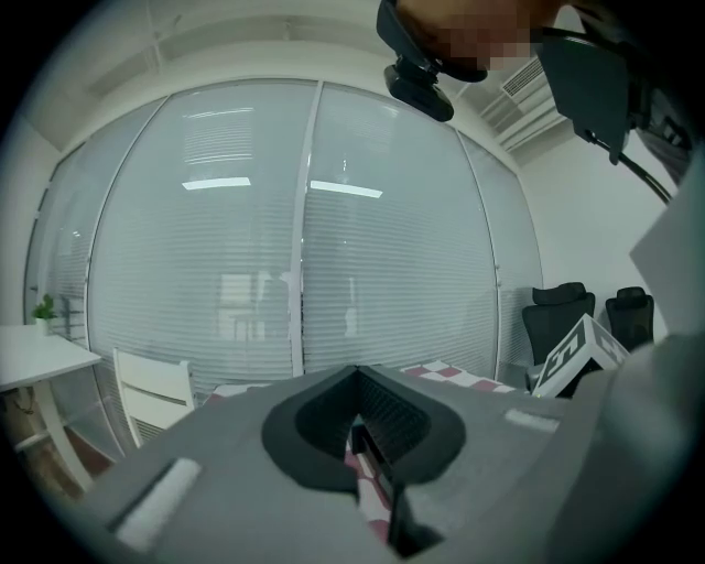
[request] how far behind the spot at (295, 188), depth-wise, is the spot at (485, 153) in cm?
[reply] 43.8
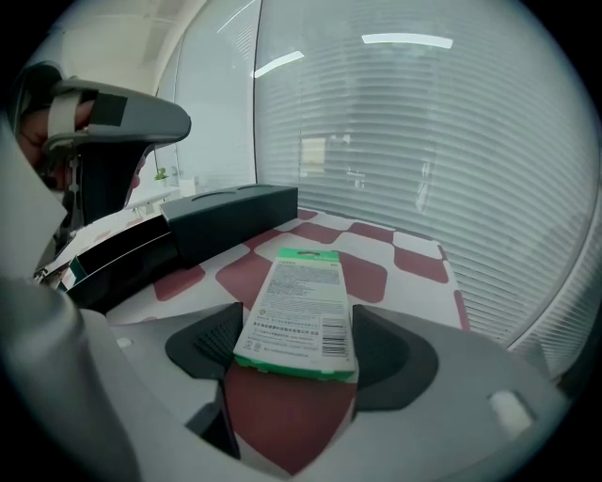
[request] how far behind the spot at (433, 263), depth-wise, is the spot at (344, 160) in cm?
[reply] 11.7
